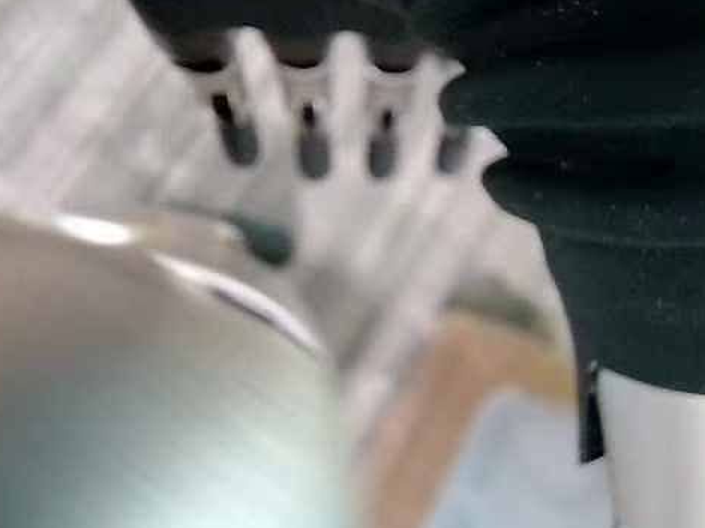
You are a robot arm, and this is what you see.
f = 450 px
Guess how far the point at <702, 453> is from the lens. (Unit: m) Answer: ~0.075 metres
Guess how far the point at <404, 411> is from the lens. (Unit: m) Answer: ~0.595 metres
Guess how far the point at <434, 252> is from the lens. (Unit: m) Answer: ~0.609 metres
